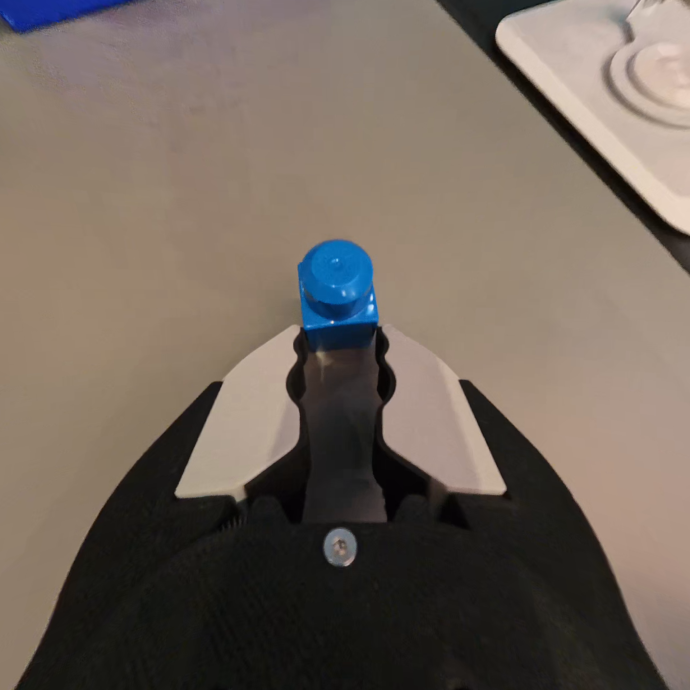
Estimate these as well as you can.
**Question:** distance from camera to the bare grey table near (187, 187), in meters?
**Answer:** 0.182 meters

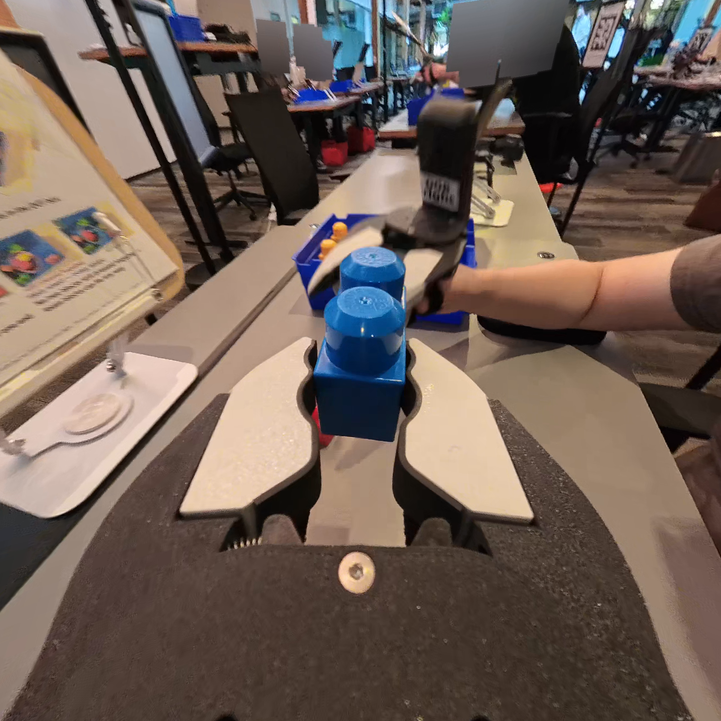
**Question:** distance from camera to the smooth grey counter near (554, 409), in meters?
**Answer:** 0.374 meters

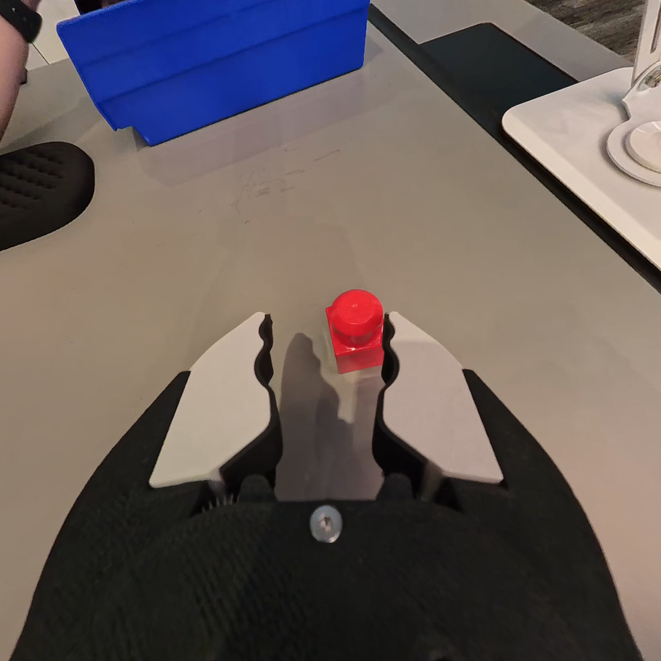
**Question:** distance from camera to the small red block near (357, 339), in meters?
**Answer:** 0.146 meters

